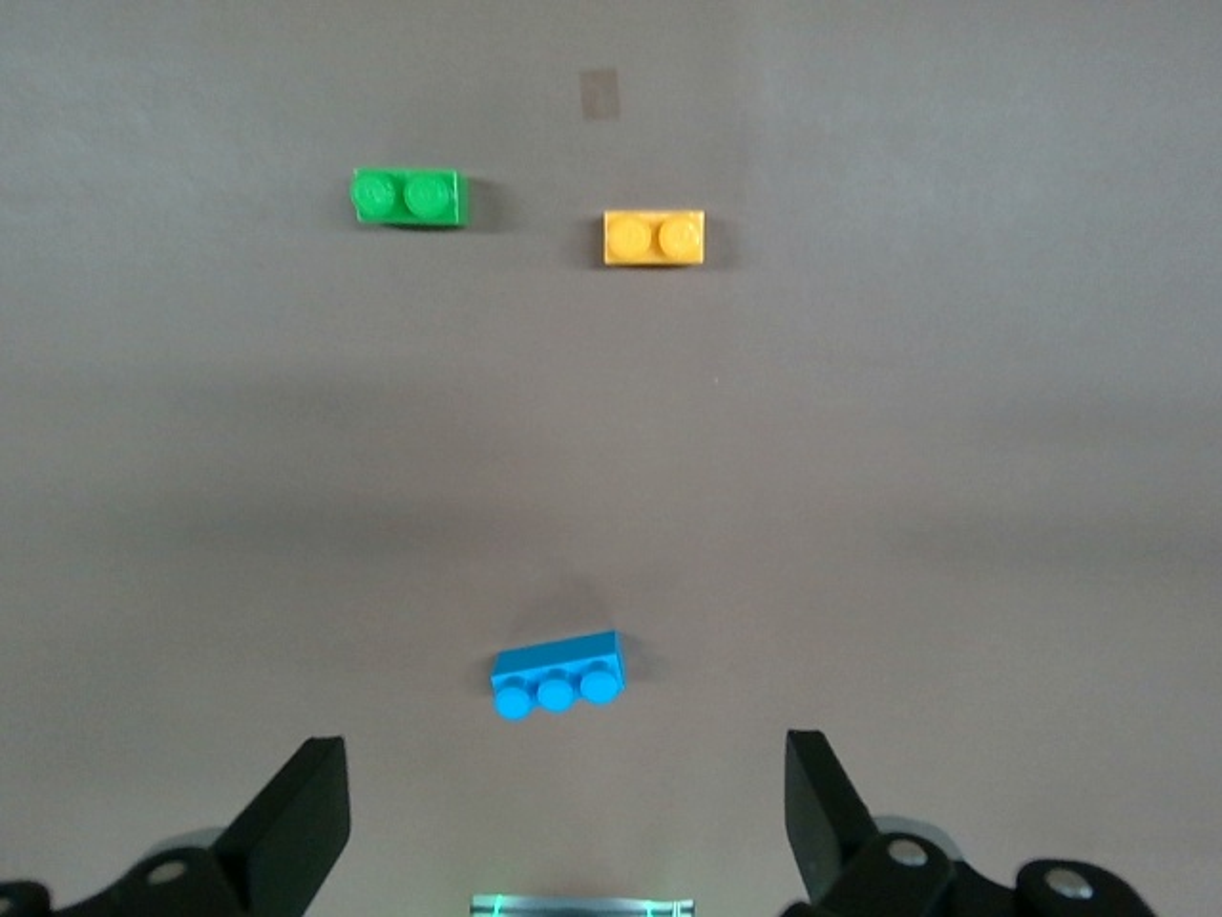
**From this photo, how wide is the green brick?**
Around 1.2 in

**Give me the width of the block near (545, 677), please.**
Around 2.1 in

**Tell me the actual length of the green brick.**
Around 2.7 in

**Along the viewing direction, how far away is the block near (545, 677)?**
Around 21.3 in

